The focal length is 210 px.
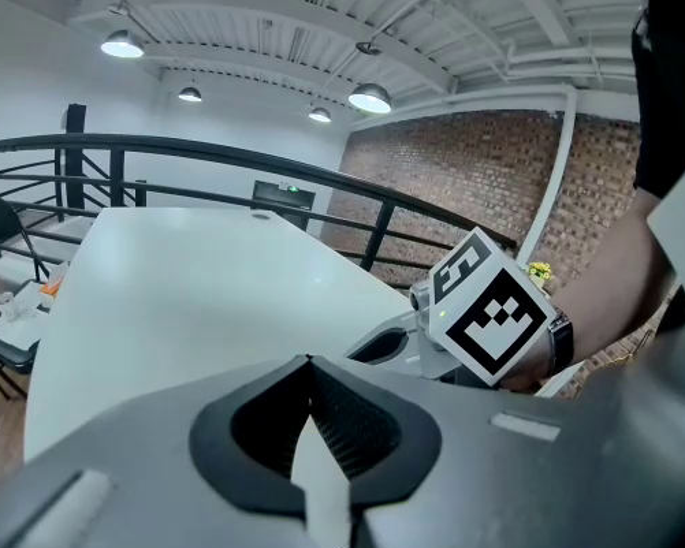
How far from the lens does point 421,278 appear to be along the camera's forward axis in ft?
9.188

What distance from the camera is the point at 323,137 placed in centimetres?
461.2

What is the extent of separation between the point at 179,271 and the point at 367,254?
40.29 inches

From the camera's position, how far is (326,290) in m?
0.410

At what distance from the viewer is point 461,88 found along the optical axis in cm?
207.0

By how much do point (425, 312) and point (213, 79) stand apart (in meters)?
6.002

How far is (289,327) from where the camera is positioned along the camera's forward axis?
11.30 inches

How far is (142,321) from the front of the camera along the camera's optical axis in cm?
18.3

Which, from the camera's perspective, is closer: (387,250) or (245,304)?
(245,304)

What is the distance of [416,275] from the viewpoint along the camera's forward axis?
2.883m

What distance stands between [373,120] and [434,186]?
2.468 m

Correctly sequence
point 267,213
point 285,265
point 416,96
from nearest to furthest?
point 285,265
point 267,213
point 416,96

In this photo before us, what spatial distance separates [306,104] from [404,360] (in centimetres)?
579.5

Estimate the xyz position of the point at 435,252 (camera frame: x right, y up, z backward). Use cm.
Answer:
(121.4, 26.9, -261.0)

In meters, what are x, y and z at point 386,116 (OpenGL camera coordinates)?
(0.967, 3.083, -3.436)

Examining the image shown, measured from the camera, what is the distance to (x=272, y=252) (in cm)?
47.6

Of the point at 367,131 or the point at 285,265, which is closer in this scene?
the point at 285,265

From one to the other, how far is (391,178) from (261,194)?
3690 millimetres

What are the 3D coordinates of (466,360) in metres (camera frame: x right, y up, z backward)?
(0.075, -0.052, -0.113)

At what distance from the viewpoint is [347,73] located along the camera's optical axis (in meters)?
2.763

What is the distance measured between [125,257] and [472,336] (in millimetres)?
486

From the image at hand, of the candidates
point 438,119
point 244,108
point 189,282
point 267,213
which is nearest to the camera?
point 189,282

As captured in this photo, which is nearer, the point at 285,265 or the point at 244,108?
the point at 285,265
